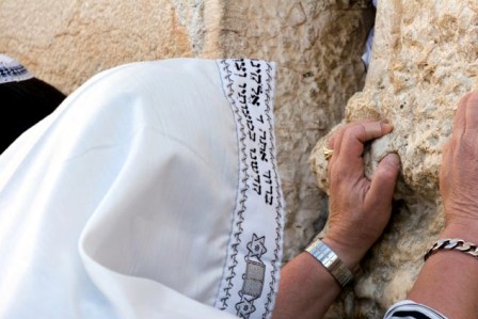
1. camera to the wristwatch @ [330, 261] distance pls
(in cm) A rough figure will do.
roughly 147 cm
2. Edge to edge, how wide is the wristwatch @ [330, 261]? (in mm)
roughly 20 mm
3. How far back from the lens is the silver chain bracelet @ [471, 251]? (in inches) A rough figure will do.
roughly 50 in
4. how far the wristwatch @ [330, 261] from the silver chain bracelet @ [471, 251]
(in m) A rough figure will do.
roughly 0.25 m
